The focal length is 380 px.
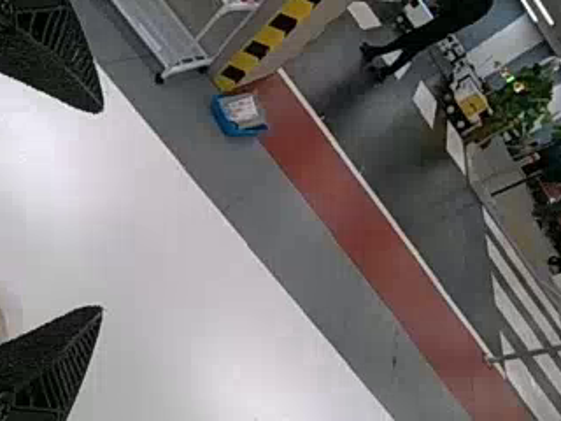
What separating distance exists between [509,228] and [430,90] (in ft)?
10.07

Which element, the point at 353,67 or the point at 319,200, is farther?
the point at 353,67

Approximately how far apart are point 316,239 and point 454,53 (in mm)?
9970

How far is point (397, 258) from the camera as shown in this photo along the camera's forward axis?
2.81 m

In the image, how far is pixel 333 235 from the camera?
2.31m

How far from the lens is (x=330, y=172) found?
2671 millimetres

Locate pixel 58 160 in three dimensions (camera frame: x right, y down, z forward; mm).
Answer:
(-189, -43, 310)

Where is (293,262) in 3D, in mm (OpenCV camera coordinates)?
(61, 257, 1896)

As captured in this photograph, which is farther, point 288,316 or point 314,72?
point 314,72

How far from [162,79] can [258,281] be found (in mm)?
1585

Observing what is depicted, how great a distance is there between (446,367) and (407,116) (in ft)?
11.82

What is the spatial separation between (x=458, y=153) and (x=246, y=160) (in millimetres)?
5603

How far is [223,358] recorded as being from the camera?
0.34m

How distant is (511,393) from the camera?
3220 millimetres

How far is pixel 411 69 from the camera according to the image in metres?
7.26

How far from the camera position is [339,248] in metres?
2.29

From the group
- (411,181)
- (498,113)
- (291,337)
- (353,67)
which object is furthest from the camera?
(498,113)

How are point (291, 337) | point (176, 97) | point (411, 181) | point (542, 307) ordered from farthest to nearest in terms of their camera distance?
1. point (542, 307)
2. point (411, 181)
3. point (176, 97)
4. point (291, 337)

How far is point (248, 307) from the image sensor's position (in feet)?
1.29

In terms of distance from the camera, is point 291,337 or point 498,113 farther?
point 498,113

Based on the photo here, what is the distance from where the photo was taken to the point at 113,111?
0.38m

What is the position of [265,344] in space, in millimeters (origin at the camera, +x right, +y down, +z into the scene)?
(-16, 138, 389)

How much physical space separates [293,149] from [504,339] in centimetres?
284.6
